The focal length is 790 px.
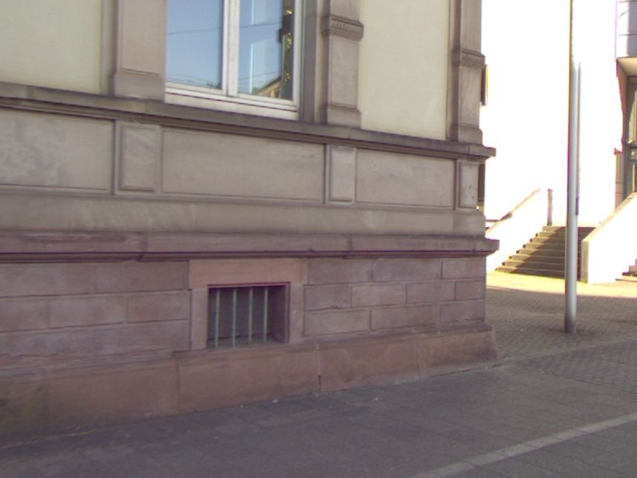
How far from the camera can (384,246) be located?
6636 millimetres

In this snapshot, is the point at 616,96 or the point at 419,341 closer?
the point at 419,341

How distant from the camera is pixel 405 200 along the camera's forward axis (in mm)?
7009

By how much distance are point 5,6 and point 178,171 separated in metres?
1.48

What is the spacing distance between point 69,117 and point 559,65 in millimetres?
21928

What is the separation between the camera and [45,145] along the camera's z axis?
4.91 m

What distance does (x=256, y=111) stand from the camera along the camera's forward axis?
19.2 feet

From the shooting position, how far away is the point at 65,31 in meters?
5.02

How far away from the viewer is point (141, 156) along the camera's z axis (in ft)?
17.3

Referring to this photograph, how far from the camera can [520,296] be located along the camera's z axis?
13825 mm

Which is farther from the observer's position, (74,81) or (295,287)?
(295,287)

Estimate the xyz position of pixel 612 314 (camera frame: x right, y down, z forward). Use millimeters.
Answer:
(4319, 1066, 11637)

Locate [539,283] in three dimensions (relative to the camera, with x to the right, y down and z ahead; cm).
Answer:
(453, 87, 1624)

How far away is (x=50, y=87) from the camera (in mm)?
4816

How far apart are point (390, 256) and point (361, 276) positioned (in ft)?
1.15

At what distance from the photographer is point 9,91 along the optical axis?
15.3 ft

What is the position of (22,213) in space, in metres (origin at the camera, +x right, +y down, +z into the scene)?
(-1.77, -0.15, 4.77)

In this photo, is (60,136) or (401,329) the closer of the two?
(60,136)

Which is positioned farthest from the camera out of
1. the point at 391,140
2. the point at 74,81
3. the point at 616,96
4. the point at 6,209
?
the point at 616,96

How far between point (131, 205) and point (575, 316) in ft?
25.3

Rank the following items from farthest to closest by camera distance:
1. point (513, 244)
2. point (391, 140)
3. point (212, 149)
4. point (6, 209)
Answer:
point (513, 244), point (391, 140), point (212, 149), point (6, 209)

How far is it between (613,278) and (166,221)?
14068mm

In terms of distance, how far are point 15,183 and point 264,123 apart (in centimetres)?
185
